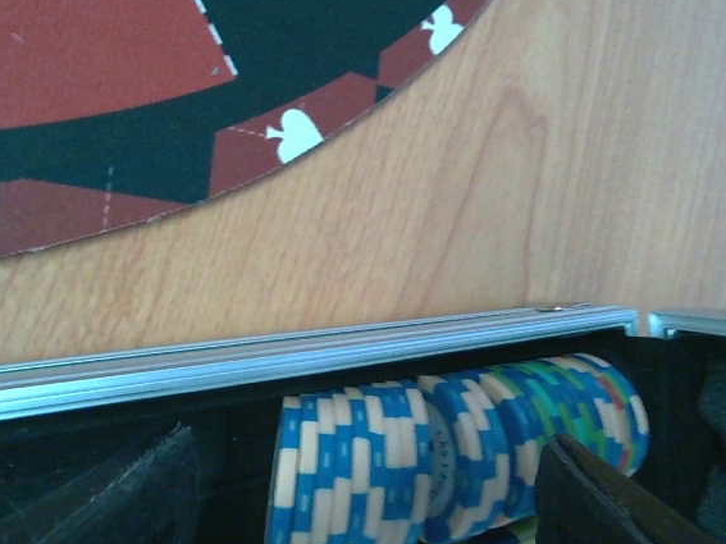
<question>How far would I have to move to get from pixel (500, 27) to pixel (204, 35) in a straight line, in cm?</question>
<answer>9.8 cm</answer>
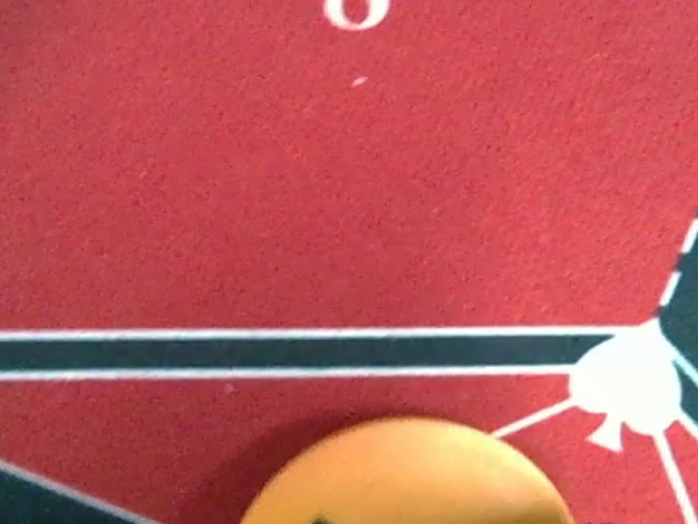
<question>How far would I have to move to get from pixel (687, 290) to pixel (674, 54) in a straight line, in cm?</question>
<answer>3.1 cm</answer>
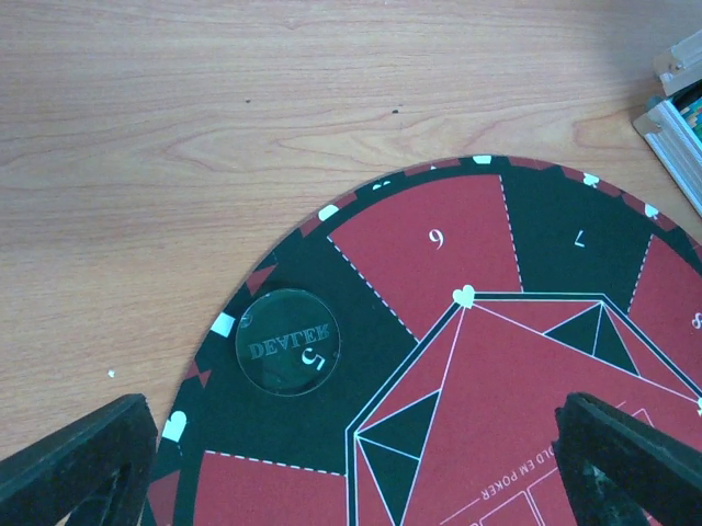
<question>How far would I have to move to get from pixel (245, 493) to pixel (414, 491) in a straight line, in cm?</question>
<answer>9.5 cm</answer>
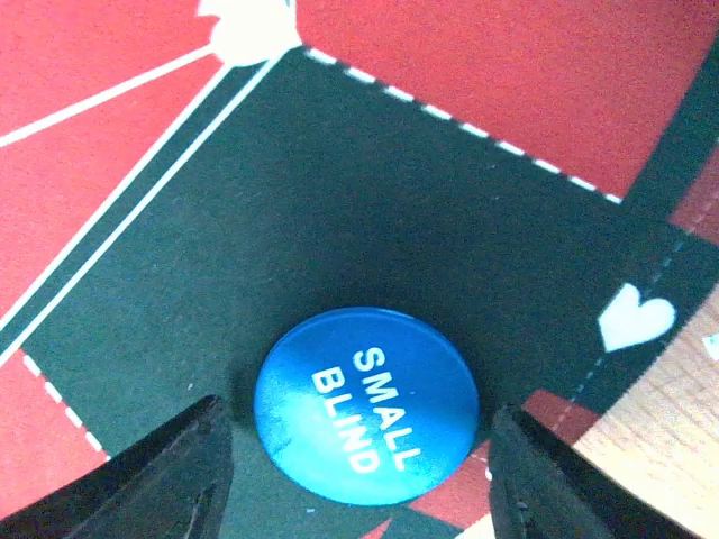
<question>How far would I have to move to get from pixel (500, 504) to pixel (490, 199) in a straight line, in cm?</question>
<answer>5.9 cm</answer>
